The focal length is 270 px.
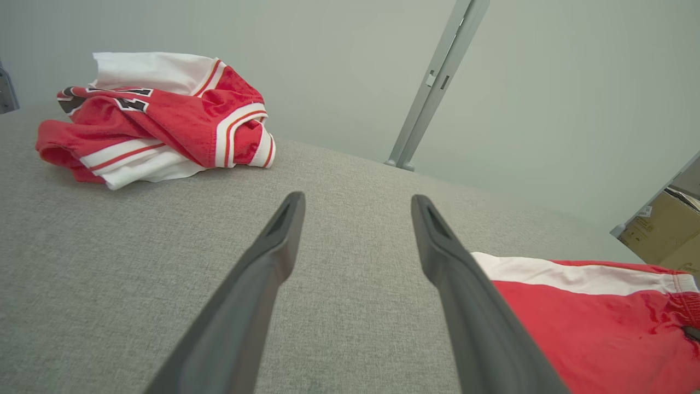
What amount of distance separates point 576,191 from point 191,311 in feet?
3.543

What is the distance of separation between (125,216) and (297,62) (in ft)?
1.477

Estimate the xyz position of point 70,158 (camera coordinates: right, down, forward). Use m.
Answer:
(-0.216, -0.024, 0.196)

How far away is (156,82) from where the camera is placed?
0.258 meters

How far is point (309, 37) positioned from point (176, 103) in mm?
371

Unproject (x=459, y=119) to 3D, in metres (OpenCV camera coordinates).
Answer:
(0.288, -0.183, 0.693)

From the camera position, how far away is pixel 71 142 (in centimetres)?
18.2

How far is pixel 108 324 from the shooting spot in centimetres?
14.5

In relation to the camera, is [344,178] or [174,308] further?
[344,178]

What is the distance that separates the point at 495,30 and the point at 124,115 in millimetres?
683

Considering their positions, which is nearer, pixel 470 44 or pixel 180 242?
pixel 180 242

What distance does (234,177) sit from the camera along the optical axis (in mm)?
276

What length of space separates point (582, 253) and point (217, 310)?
50.6cm

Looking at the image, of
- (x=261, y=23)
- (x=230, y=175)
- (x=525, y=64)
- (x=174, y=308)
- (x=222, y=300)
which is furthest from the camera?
(x=525, y=64)

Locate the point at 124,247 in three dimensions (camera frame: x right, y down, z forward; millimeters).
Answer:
(-158, 41, 182)

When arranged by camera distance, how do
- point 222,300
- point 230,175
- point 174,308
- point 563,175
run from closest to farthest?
point 222,300 < point 174,308 < point 230,175 < point 563,175

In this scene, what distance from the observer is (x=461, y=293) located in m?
0.073

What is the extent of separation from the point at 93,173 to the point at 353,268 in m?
0.218

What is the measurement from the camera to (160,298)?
165 millimetres

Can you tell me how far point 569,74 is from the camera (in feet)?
2.050

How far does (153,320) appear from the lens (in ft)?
0.506

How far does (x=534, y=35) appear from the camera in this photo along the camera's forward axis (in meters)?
0.576

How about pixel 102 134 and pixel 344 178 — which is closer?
pixel 102 134
